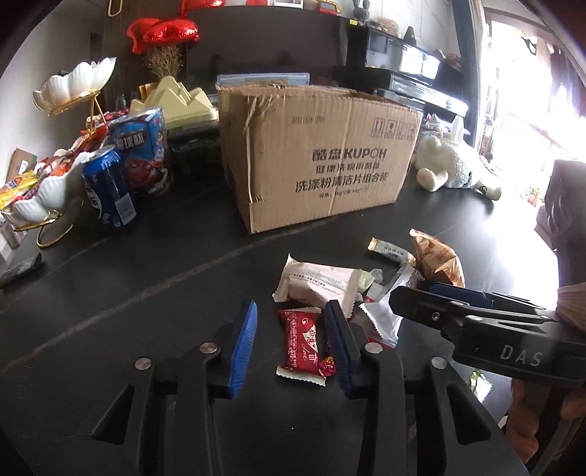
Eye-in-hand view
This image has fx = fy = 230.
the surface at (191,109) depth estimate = 341 mm.
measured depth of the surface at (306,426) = 119 mm.
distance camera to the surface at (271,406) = 128 mm.
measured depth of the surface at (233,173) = 251 mm.
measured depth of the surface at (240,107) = 162 mm.
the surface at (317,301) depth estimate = 170 mm.
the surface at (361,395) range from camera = 64 mm.
